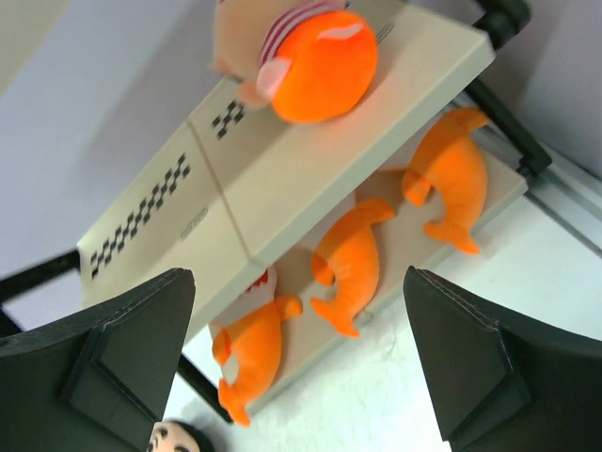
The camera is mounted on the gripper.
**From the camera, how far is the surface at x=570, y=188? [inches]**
15.2

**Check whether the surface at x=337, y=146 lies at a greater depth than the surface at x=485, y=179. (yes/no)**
No

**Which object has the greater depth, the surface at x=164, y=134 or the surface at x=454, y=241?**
surface at x=164, y=134

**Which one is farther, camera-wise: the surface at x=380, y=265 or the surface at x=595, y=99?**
surface at x=380, y=265

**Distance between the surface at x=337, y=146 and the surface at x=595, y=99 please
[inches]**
9.6

